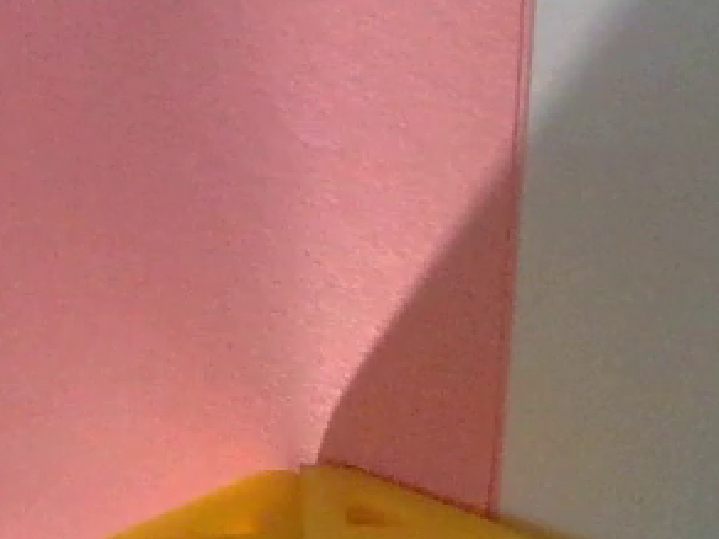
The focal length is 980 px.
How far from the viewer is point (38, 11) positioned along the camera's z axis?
0.095 m

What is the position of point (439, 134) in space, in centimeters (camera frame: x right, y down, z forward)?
(0.6, -1.0, 7.2)

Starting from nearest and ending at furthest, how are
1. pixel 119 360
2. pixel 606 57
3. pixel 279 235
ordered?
pixel 606 57 → pixel 279 235 → pixel 119 360

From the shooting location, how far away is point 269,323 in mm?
90

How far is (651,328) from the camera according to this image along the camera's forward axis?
67mm

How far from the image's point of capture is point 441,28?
2.69 inches

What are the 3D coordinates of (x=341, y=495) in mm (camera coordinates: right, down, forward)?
(-2, 19, 85)

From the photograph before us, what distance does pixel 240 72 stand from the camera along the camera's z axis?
0.081m

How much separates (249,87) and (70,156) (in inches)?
1.11

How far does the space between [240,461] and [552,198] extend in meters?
0.047

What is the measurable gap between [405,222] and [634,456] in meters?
0.023

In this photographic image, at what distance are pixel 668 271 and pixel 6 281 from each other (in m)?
0.081

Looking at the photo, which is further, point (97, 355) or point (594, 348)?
point (97, 355)

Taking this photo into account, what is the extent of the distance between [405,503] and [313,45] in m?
0.038

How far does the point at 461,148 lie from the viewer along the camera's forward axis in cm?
7.1

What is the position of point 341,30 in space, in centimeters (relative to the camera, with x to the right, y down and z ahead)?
(-0.1, -1.8, 7.3)

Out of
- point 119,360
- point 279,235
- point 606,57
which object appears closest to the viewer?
point 606,57

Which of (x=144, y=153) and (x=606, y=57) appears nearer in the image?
(x=606, y=57)

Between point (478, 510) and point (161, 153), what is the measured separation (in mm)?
42

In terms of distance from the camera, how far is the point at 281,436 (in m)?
0.094

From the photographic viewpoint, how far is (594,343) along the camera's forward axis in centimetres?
7.0

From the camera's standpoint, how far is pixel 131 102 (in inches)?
3.58

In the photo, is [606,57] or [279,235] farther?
[279,235]
